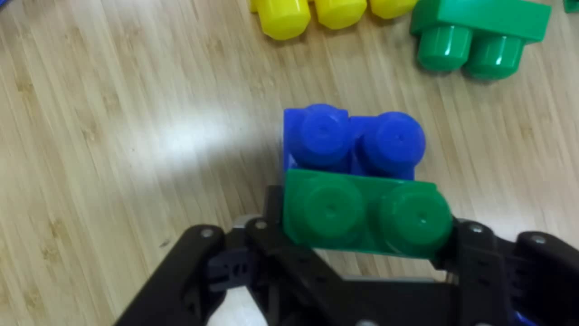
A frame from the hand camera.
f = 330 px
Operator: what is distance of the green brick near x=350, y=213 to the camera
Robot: 12cm from the camera.
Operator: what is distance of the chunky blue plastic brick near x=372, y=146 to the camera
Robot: 14cm from the camera.
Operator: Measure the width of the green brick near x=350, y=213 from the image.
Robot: Looks like 3cm.
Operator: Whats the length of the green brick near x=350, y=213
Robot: Estimated 6cm.
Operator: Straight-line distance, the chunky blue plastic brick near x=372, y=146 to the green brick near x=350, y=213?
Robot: I get 4cm.
